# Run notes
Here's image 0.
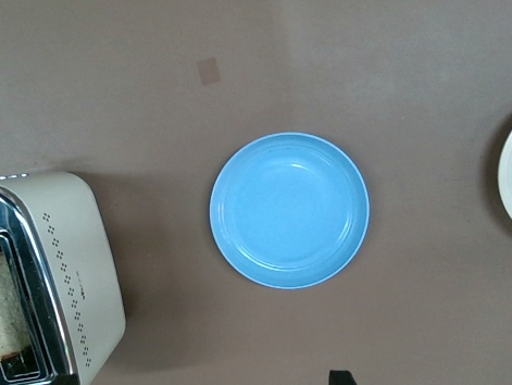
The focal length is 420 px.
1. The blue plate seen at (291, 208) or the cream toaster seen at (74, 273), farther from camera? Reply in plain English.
Between the blue plate seen at (291, 208) and the cream toaster seen at (74, 273), the greater distance from the camera belongs to the blue plate.
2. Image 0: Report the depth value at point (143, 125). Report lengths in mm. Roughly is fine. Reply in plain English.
Point (143, 125) appears at a camera distance of 539 mm.
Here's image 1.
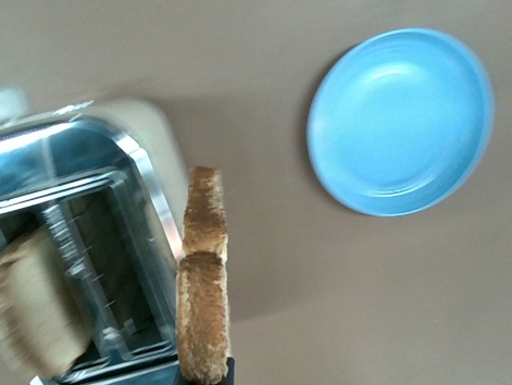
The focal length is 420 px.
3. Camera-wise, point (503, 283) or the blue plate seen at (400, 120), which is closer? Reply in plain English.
Between point (503, 283) and the blue plate seen at (400, 120), the one more in the foreground is the blue plate seen at (400, 120).
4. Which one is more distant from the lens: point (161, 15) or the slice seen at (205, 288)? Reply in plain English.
Between point (161, 15) and the slice seen at (205, 288), the more distant from the lens is point (161, 15).
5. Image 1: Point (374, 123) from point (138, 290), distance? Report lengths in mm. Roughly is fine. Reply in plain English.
The distance of point (374, 123) from point (138, 290) is about 311 mm.
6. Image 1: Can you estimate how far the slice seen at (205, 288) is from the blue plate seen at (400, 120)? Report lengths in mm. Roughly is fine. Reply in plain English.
A straight line from the blue plate seen at (400, 120) to the slice seen at (205, 288) would be 401 mm long.
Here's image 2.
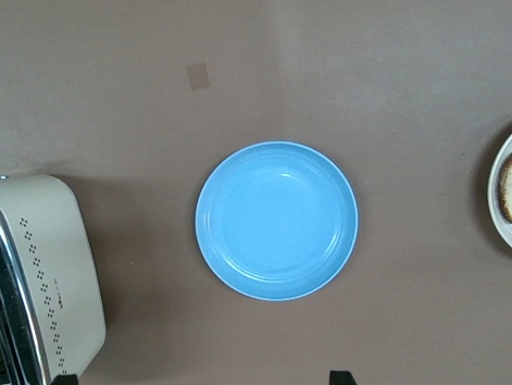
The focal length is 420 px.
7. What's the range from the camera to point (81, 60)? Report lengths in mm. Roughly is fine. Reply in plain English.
The estimated depth of point (81, 60) from the camera is 513 mm.
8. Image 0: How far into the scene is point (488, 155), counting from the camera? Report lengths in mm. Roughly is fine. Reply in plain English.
Point (488, 155) lies at roughly 548 mm from the camera.
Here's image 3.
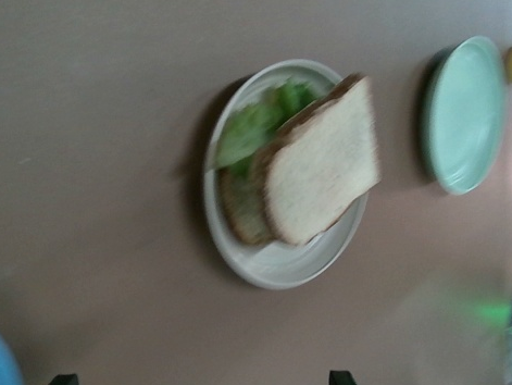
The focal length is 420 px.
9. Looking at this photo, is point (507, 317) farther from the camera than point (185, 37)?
yes
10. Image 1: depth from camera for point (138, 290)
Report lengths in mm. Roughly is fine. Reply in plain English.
By my estimate, point (138, 290) is 319 mm from the camera.
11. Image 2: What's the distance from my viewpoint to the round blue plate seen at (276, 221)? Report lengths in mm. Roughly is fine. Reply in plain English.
The z-distance from the camera to the round blue plate seen at (276, 221) is 533 mm.
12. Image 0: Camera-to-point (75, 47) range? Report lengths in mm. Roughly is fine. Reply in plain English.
From the lens, point (75, 47) is about 527 mm away.
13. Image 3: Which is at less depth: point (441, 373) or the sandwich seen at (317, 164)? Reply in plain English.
Of point (441, 373) and the sandwich seen at (317, 164), the shallower in depth is the sandwich seen at (317, 164).
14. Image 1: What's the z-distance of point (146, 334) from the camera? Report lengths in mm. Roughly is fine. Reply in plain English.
Measured from the camera, point (146, 334) is 332 mm away.
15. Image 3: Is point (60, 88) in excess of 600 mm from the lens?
no
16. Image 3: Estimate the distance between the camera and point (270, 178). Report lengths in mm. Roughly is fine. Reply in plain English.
From the lens, point (270, 178) is about 315 mm away.
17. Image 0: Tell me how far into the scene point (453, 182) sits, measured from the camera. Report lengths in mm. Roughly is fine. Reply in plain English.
Point (453, 182) appears at a camera distance of 552 mm.
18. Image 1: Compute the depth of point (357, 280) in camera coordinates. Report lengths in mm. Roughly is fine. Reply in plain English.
By my estimate, point (357, 280) is 536 mm from the camera.
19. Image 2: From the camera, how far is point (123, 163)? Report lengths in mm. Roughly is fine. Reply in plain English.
The distance from the camera to point (123, 163) is 527 mm.
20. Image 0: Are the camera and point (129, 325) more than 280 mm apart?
yes
